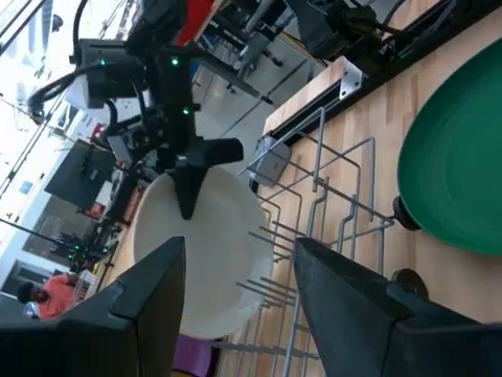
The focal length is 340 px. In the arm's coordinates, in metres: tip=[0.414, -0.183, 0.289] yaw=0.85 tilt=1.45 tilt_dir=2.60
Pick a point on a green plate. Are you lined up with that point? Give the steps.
Green plate: pixel (471, 153)
Spot straight below the gripper: right of the picture
Error right in the picture: about 0.087 m, after correcting for the viewing angle (in raw pixels, the point is left of the landing spot)
Error up in the picture: about 0.253 m
Picture right, in the arm's axes = (cos(yaw), sin(yaw)) = (cos(0.85), sin(0.85)) = (0.660, 0.751)
Picture up, in the arm's axes = (-sin(yaw), cos(yaw)) = (-0.751, 0.660)
Move = error right * picture right + error up * picture up = 0.087 * (0.660, 0.751) + 0.253 * (-0.751, 0.660) = (-0.133, 0.232) m
Goal = tip + move = (0.414, -0.183) + (-0.133, 0.232) = (0.281, 0.049) m
Length of the move = sqrt((-0.133)^2 + 0.232^2) = 0.267 m
Lined up (within 0.02 m)? 0.267 >= 0.02, so no
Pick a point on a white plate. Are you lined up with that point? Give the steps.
White plate: pixel (229, 257)
Spot straight below the gripper: right of the picture
Error right in the picture: about -0.204 m
Error up in the picture: about 0.275 m
Picture right, in the arm's axes = (cos(yaw), sin(yaw)) = (cos(0.85), sin(0.85)) = (0.660, 0.751)
Picture up, in the arm's axes = (-sin(yaw), cos(yaw)) = (-0.751, 0.660)
Move = error right * picture right + error up * picture up = -0.204 * (0.660, 0.751) + 0.275 * (-0.751, 0.660) = (-0.341, 0.028) m
Goal = tip + move = (0.414, -0.183) + (-0.341, 0.028) = (0.073, -0.155) m
Length of the move = sqrt((-0.341)^2 + 0.028^2) = 0.342 m
Lined up (within 0.02 m)? 0.342 >= 0.02, so no
